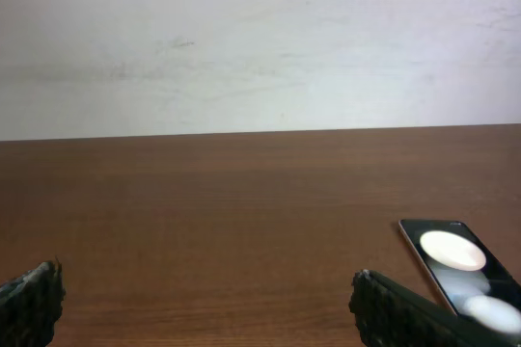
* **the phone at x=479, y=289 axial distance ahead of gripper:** 13.7 cm
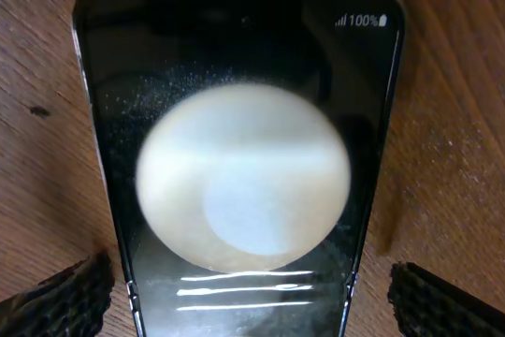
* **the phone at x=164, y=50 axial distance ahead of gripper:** 0.7 cm
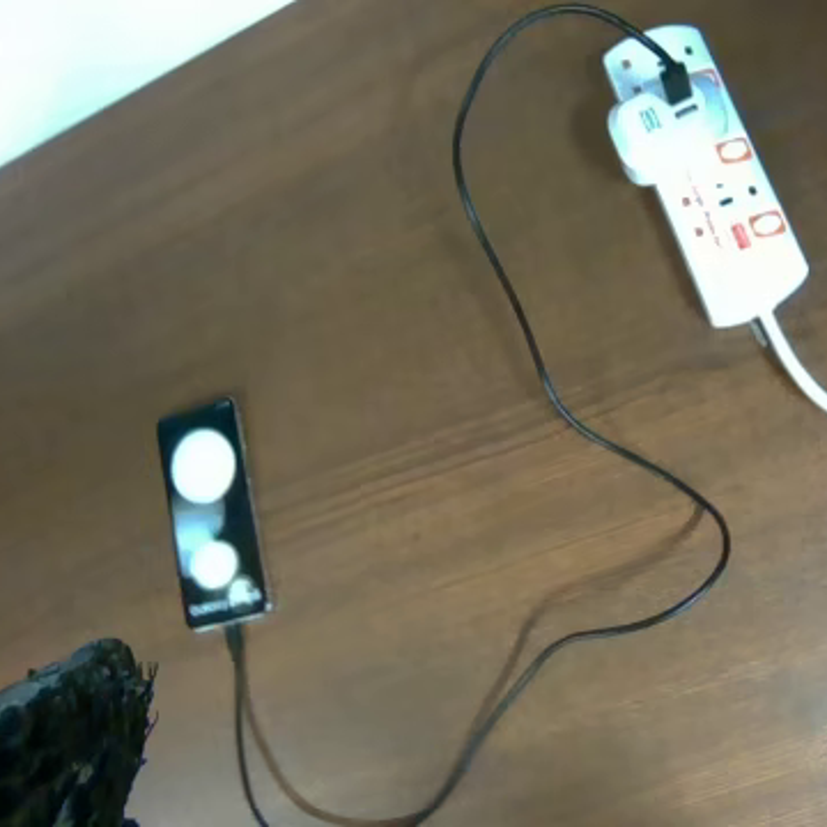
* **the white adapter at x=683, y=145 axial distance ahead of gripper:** 41.7 cm
